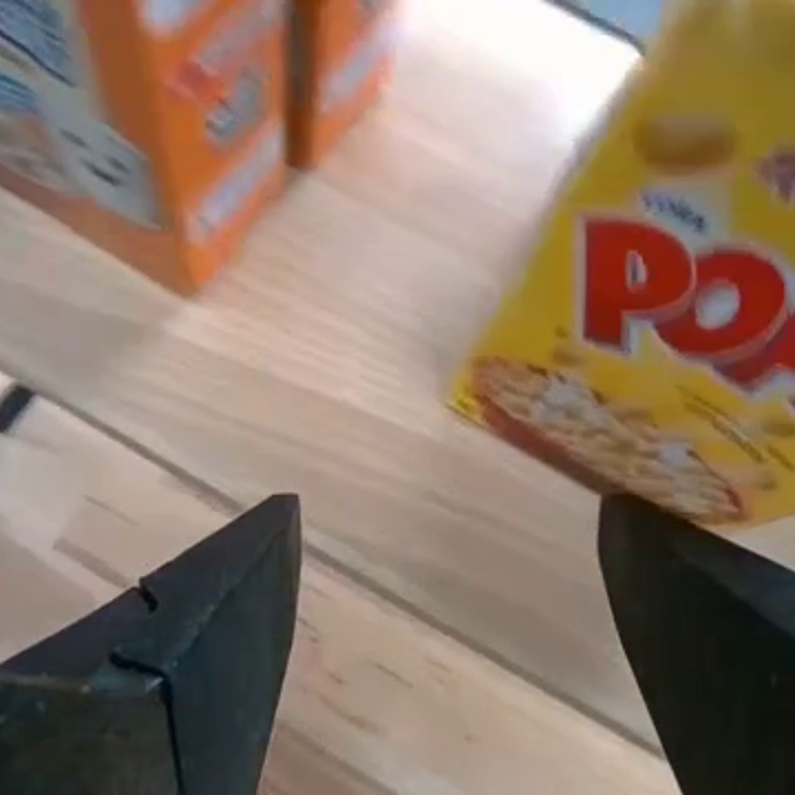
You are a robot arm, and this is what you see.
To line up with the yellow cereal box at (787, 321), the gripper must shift right.
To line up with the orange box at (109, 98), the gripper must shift left.
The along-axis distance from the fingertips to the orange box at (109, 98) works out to 3.7 centimetres.
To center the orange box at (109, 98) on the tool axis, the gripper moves 5.9 centimetres left and 6.1 centimetres up.
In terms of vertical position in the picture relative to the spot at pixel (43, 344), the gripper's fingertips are further down.
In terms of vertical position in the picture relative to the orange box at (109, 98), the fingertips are further down.
